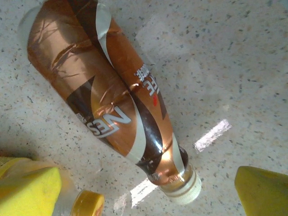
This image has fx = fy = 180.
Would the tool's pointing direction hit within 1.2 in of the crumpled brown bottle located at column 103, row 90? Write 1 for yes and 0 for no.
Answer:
0
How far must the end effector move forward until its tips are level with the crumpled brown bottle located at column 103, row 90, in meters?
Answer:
0.023 m
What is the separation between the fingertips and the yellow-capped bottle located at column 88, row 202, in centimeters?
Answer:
8.3 cm
